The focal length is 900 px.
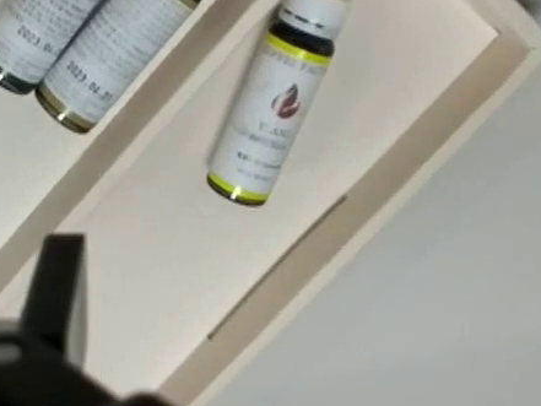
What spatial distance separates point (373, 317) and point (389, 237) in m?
0.04

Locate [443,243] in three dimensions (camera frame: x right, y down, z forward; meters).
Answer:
(0.067, 0.016, 0.367)

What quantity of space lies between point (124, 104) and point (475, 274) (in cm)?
16.0

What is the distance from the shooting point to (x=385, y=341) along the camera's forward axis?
38.2 cm

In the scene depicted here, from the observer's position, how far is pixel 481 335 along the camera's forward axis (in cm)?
39.1

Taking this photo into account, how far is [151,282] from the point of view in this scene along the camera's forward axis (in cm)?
34.5

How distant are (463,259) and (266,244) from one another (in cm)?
8.1

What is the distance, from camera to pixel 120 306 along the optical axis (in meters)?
0.35

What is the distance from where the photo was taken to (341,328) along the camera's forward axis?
37.5 centimetres

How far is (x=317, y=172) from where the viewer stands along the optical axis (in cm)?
33.8

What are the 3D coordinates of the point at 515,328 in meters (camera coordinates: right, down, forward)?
(0.101, 0.052, 0.393)

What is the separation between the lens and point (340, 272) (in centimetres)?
36.3

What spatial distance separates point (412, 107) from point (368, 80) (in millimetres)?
20

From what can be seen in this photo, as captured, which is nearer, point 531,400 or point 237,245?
point 237,245

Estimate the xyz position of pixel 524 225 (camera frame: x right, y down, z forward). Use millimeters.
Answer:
(99, 8, 370)

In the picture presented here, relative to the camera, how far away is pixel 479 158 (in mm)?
352

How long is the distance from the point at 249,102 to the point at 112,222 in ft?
0.23

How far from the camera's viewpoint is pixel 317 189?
0.34 meters

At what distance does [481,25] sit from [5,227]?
7.25 inches
